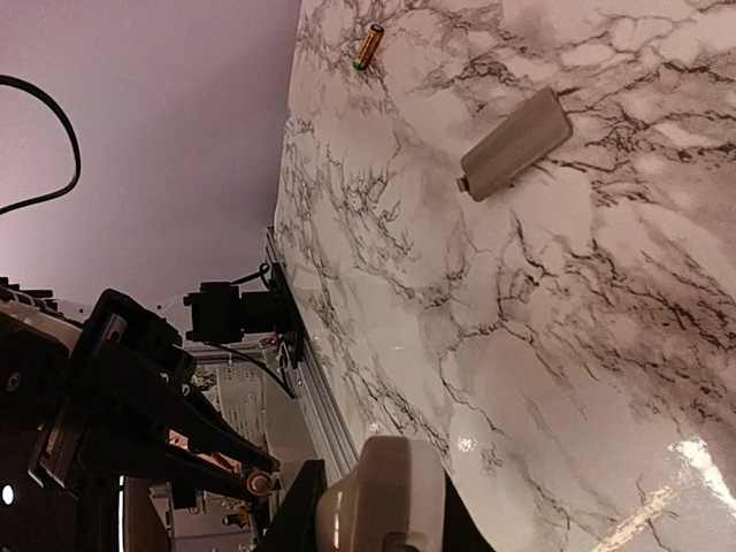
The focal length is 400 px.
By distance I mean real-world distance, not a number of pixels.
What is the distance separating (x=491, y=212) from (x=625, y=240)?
6.9cm

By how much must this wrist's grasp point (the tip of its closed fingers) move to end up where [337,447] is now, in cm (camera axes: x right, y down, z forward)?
(-2.5, 13.2, 29.5)

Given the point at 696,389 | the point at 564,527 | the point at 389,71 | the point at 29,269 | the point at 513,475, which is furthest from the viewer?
the point at 29,269

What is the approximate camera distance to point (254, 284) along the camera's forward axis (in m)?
0.754

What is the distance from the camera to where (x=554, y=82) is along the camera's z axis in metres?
0.127

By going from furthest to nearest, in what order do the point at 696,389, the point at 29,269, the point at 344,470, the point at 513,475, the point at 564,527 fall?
the point at 29,269, the point at 344,470, the point at 513,475, the point at 564,527, the point at 696,389

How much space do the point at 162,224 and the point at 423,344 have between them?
60.6 centimetres

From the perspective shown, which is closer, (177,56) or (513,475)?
(513,475)

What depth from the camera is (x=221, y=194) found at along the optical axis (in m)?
0.676

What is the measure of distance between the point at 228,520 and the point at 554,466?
3.749 meters

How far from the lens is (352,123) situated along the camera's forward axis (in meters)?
0.321

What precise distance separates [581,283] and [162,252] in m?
0.727

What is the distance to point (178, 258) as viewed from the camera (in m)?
0.710

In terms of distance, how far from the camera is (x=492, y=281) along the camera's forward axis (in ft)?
0.560

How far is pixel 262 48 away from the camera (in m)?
0.573

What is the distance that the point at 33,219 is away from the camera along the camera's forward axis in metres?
0.560

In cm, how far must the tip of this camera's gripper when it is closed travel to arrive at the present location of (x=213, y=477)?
7.8

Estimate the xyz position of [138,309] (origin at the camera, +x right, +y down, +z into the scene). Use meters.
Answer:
(-0.105, 0.018, 0.169)

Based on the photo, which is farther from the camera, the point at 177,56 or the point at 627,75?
the point at 177,56

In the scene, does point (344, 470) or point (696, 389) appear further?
point (344, 470)

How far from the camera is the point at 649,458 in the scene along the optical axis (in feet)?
0.306

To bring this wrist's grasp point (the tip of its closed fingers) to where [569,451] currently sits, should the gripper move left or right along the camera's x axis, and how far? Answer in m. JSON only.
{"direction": "right", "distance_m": 0.078}

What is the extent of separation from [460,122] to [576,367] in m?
0.128

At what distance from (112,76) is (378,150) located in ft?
1.754

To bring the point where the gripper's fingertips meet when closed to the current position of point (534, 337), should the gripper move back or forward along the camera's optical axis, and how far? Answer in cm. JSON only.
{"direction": "forward", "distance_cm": 5.3}

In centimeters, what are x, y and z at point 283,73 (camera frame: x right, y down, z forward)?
(-12.7, -33.7, 60.4)

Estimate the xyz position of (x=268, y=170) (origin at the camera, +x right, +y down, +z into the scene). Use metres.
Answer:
(-0.162, -0.183, 0.683)
